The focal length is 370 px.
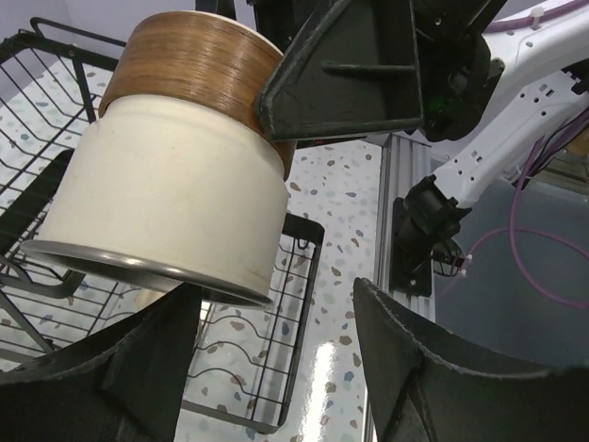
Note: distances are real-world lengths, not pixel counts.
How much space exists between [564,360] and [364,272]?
346 millimetres

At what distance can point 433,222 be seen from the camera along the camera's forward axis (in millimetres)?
529

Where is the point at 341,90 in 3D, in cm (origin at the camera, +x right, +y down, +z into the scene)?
(1.7, -4.6, 12.9)

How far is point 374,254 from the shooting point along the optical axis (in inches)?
24.62

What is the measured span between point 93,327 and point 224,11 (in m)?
0.426

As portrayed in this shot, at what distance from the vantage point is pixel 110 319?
475 mm

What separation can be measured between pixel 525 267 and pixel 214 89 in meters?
0.744

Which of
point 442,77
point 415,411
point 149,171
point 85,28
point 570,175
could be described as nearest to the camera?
point 415,411

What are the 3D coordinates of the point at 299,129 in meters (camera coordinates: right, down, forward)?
(0.001, -0.028, 0.114)

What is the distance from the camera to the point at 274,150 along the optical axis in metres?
0.119

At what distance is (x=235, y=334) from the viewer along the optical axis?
0.497m

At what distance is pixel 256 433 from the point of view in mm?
432

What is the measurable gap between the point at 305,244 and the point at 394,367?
516 millimetres

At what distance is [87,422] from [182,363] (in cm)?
5.7

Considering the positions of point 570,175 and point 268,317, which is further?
point 570,175

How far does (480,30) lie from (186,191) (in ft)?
0.832

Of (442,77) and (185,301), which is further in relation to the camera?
(442,77)

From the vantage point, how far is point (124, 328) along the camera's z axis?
94 millimetres

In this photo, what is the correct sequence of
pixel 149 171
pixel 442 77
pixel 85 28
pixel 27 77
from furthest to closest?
pixel 85 28
pixel 27 77
pixel 442 77
pixel 149 171

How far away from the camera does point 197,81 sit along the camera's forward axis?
0.104 m

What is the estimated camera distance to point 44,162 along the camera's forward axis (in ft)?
1.959

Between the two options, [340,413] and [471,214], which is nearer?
[340,413]

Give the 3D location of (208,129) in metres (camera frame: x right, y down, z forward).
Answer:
(-0.024, -0.025, 0.102)
